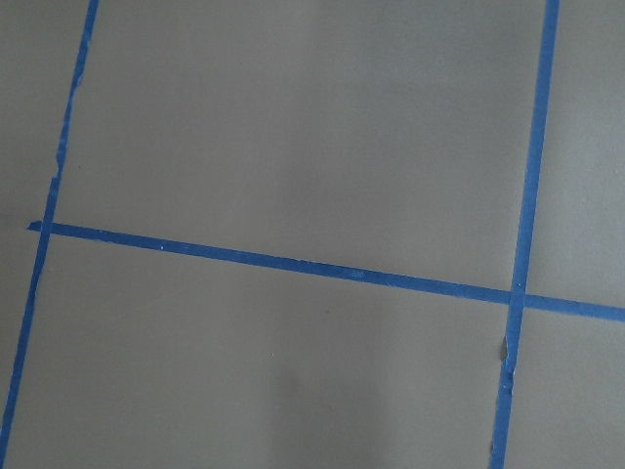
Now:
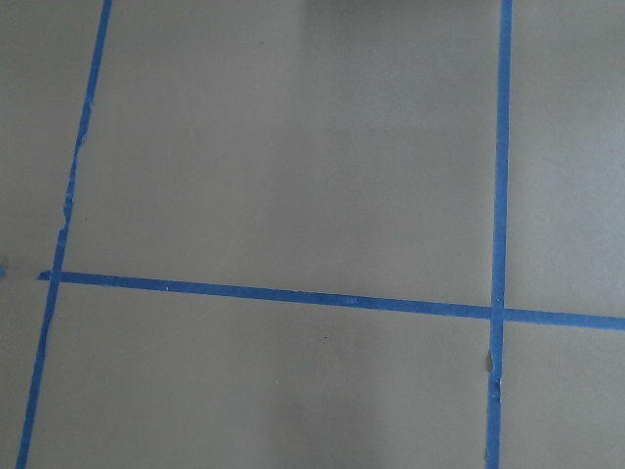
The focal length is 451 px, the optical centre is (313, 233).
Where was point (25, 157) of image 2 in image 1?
[18, 98]
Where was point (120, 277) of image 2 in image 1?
[113, 233]
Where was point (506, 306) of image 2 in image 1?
[527, 291]
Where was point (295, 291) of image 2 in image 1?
[298, 260]
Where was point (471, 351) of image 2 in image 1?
[484, 337]
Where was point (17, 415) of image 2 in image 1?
[4, 368]
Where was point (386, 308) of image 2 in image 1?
[395, 284]
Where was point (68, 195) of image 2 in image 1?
[62, 141]
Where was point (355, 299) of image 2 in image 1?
[363, 273]
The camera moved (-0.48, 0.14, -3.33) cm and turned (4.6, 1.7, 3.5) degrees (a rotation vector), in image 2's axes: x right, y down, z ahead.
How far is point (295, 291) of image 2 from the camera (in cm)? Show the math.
In image 1: (298, 260)
Lens distortion: small
Without the rotation = (298, 260) rotated by (-4.6, -1.7, -3.5) degrees = (287, 298)
Parallax in x = 287 - 295 = -8 px, too small to triangulate
Estimated depth ≈ 39.7 cm
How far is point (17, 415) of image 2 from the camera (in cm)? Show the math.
In image 1: (4, 368)
Lens distortion: small
Without the rotation = (4, 368) rotated by (-4.6, -1.7, -3.5) degrees = (-15, 432)
Parallax in x = -15 - 17 = -32 px
Pixels from centre = -15 - 313 = -328 px
Depth = (focal length * move right - pixels from centre * move ahead) / parallax = (451 * (-0.48) - (-328) * (-3.33)) / (-32) = (-216.48 - 1092.24) / (-32) = -1308.72 / (-32) = 40.9 cm
